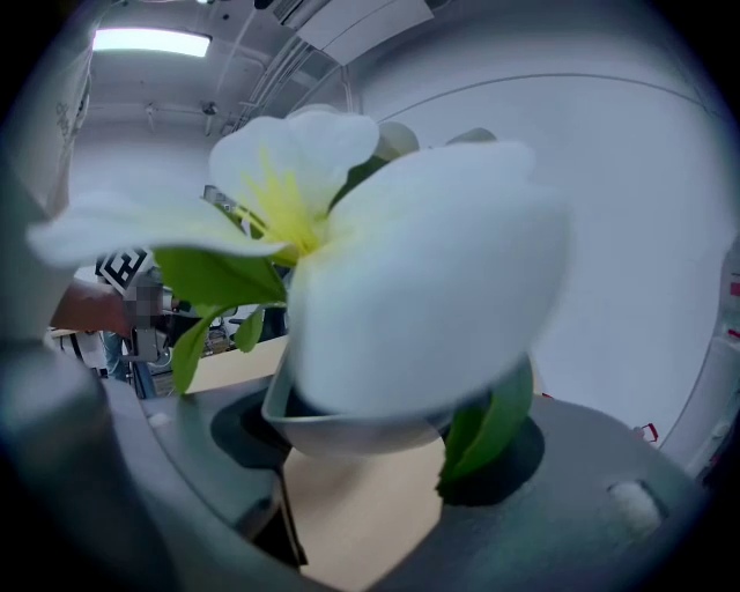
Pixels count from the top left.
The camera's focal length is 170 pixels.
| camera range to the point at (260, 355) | 0.579 m |
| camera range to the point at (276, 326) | 1.535 m |
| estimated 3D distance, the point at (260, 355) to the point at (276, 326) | 1.068 m |
